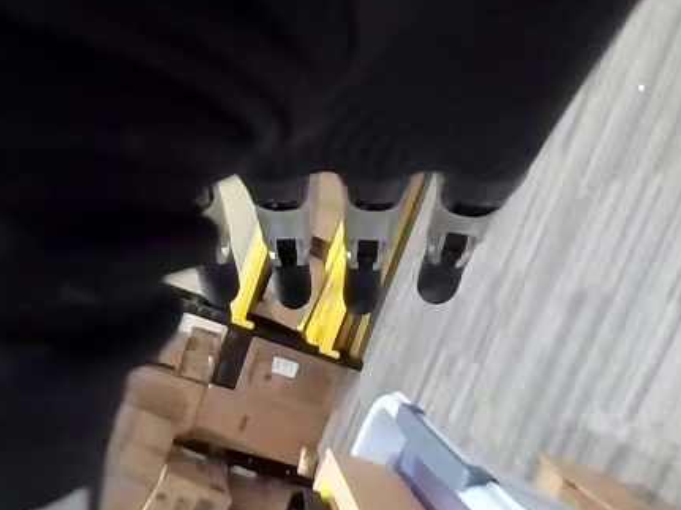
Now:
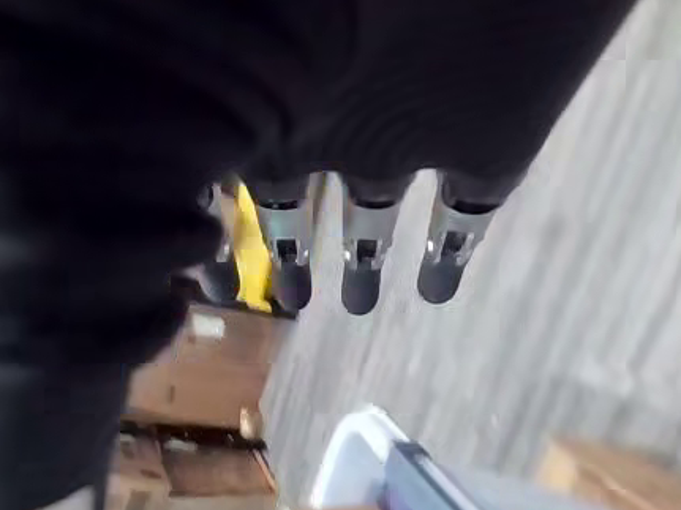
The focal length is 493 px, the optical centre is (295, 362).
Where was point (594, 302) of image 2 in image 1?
[606, 363]
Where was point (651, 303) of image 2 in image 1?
[647, 365]
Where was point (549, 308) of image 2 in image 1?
[570, 367]
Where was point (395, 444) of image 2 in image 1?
[403, 405]
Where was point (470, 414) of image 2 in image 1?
[498, 454]
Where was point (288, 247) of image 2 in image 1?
on the gripper
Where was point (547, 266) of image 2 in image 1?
[572, 333]
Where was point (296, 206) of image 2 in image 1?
on the gripper
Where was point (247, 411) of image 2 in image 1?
[306, 451]
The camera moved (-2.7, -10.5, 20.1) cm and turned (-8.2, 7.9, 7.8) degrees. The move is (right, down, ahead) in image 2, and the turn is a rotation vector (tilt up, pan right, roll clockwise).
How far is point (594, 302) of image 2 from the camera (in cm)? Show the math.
In image 1: (606, 363)
Lens distortion: small
Without the rotation = (606, 363) rotated by (8.2, -7.9, -7.8) degrees = (515, 259)
Disparity in x = 515 - 594 = -79 px
Pixels from centre = 515 - 295 = 220 px
Depth = (focal length * move right - pixels from centre * move ahead) / disparity = (493 * (-2.7) - 220 * 20.1) / (-79) = (-1331.1 - 4422) / (-79) = -5753.1 / (-79) = 72.8 cm
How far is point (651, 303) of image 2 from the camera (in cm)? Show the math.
In image 1: (647, 365)
Lens distortion: small
Without the rotation = (647, 365) rotated by (8.2, -7.9, -7.8) degrees = (550, 256)
Disparity in x = 550 - 651 = -101 px
Pixels from centre = 550 - 295 = 255 px
Depth = (focal length * move right - pixels from centre * move ahead) / disparity = (493 * (-2.7) - 255 * 20.1) / (-101) = (-1331.1 - 5125.5) / (-101) = -6456.6 / (-101) = 63.9 cm
